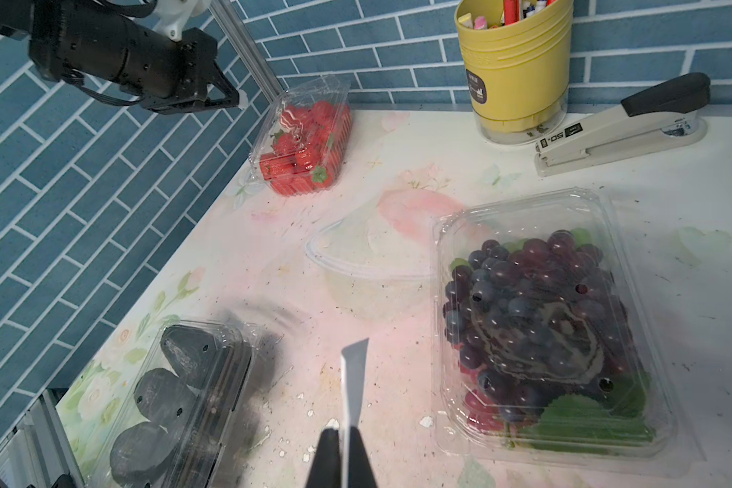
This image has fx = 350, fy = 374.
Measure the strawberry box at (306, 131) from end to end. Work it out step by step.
Actual size ≈ 22.1 cm
Opposite edges: (283, 194), (328, 75)
Apparent size = √((328 - 283)² + (194 - 75)²) = 127 px
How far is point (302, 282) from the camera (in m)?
0.50
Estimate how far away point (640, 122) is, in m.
0.36
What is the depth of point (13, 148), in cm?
53.8
